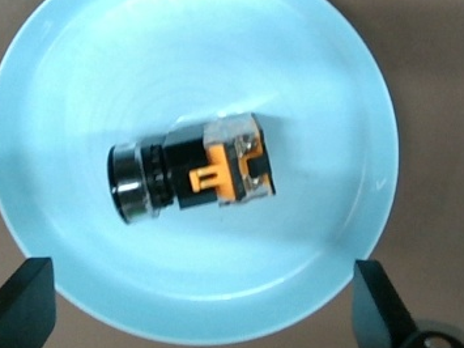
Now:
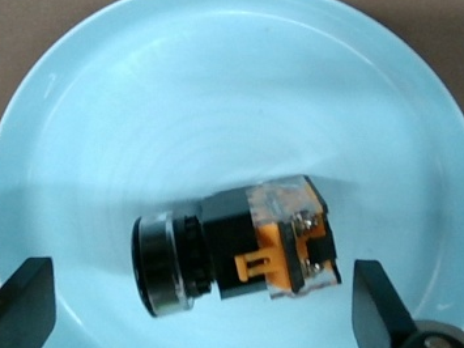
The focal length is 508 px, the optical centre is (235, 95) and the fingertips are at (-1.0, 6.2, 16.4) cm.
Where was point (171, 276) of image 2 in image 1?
[140, 191]
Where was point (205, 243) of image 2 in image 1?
[166, 163]
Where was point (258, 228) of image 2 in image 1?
[208, 149]
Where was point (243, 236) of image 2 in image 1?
[196, 156]
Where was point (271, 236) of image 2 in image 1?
[218, 155]
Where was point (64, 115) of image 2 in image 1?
[52, 65]
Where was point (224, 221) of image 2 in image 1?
[181, 145]
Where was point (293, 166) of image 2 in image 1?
[243, 106]
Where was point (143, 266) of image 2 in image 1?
[116, 183]
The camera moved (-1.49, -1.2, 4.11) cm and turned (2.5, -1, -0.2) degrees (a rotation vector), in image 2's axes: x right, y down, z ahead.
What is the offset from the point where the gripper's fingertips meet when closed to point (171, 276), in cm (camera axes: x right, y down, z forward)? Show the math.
Same point in image 1: (140, 191)
Lens distortion: small
With the camera's turn undone = (140, 191) rotated by (-2.5, 1, 0.2) degrees = (148, 214)
Disparity in y = 214 - 276 = -62 px
Pixels from centre = 214 - 95 = 119 px
Depth = (focal length * move down - pixels from centre * move ahead) / disparity = (508 * (-1.2) - 119 * 4.11) / (-62) = (-609.6 - 489.09) / (-62) = -1098.69 / (-62) = 17.7 cm
Right of the camera = (x - centre x) * depth / focal length = (171 - 235) * 17.7 / 508 = -2.2 cm
Down from the camera = (y - centre y) * depth / focal length = (276 - 95) * 17.7 / 508 = 6.3 cm
Offset = (right, down, depth) - fingertips = (-2.2, 6.3, 17.7) - (-1.0, 6.2, 16.4) = (-1.2, 0.1, 1.3) cm
Between the fingers? maybe
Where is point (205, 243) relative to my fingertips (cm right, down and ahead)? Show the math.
Same point in image 1: (166, 163)
Lens distortion: small
With the camera's turn undone = (166, 163) rotated by (-2.5, 1, 0.2) degrees = (174, 185)
Disparity in y = 185 - 243 = -58 px
Pixels from centre = 185 - 95 = 90 px
Depth = (focal length * move down - pixels from centre * move ahead) / disparity = (508 * (-1.2) - 90 * 4.11) / (-58) = (-609.6 - 369.9) / (-58) = -979.5 / (-58) = 16.9 cm
Right of the camera = (x - centre x) * depth / focal length = (205 - 235) * 16.9 / 508 = -1.0 cm
Down from the camera = (y - centre y) * depth / focal length = (243 - 95) * 16.9 / 508 = 4.9 cm
Offset = (right, down, depth) - fingertips = (-1.0, 4.9, 16.9) - (-1.0, 6.2, 16.4) = (0.0, -1.3, 0.5) cm
Between the fingers? maybe
